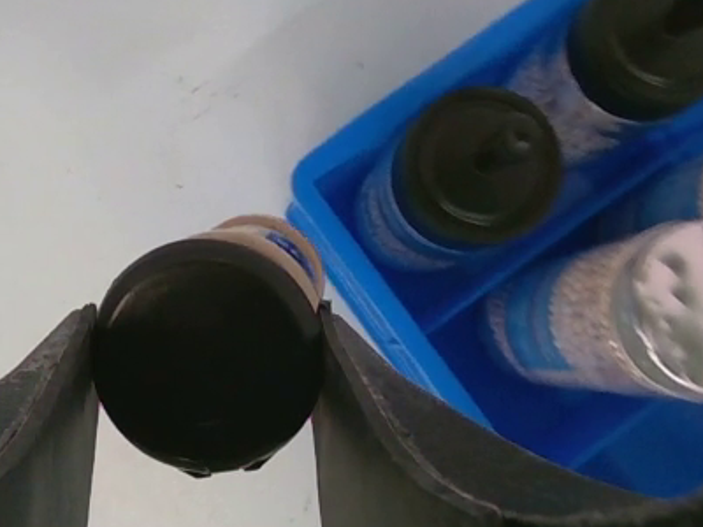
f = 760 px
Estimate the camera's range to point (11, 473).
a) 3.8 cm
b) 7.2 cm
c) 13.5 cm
b) 7.2 cm
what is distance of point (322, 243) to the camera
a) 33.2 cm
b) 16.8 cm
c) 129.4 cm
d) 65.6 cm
a) 33.2 cm
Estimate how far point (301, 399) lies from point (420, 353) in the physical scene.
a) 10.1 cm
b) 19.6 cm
b) 19.6 cm
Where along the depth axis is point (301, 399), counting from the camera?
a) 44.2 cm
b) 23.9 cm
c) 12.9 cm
c) 12.9 cm
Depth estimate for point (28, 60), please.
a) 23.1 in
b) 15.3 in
b) 15.3 in
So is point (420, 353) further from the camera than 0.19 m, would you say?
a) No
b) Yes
b) Yes
